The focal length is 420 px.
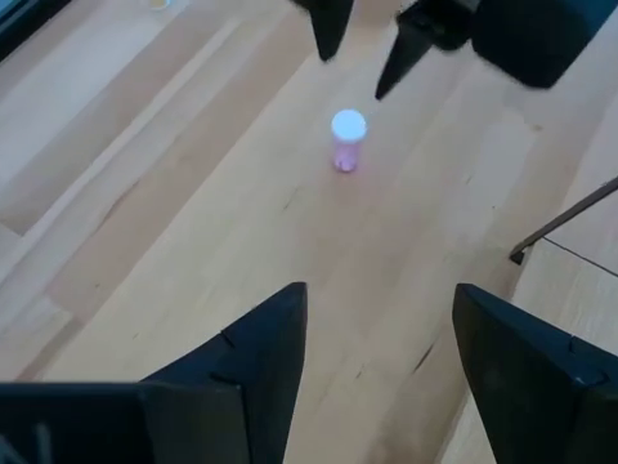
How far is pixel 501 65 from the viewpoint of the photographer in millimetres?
153

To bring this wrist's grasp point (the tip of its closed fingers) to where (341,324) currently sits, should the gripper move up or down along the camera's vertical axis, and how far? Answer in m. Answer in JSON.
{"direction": "down", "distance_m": 0.055}

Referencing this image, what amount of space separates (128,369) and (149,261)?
0.09 m

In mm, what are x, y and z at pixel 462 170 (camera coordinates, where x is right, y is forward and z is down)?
(144, 379, -57)

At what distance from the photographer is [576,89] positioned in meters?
0.41

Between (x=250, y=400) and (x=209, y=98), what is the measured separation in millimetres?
391

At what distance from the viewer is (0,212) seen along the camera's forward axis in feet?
1.24

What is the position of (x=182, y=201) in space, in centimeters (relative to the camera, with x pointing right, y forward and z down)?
(-11.1, 37.7, -2.7)

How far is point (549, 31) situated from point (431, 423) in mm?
277

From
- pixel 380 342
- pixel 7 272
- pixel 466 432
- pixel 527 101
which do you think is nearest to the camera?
pixel 466 432

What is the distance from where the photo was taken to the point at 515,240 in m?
0.35

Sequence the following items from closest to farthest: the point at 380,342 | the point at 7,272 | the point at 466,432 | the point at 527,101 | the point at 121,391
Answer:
the point at 121,391, the point at 466,432, the point at 380,342, the point at 7,272, the point at 527,101

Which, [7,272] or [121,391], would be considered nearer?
[121,391]

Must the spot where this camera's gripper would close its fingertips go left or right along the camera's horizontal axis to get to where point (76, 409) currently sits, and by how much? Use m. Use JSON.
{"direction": "left", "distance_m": 0.038}

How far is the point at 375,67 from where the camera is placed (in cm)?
41.9

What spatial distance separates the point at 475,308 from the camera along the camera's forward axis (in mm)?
87

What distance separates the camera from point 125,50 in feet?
1.42

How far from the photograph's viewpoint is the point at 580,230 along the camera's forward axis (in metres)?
0.36

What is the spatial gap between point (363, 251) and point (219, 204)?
0.438 feet

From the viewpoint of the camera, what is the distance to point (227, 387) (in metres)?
0.06

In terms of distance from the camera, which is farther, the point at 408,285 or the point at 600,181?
the point at 600,181

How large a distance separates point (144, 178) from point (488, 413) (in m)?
0.36

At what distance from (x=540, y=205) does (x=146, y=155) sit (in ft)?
1.19

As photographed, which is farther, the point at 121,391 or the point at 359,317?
the point at 359,317

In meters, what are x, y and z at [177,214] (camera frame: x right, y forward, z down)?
(-0.114, 0.373, -0.015)

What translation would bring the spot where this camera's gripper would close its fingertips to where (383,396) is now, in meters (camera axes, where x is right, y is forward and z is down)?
(0.039, 0.210, 0.107)

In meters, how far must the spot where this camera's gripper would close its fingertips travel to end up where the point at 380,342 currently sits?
0.24
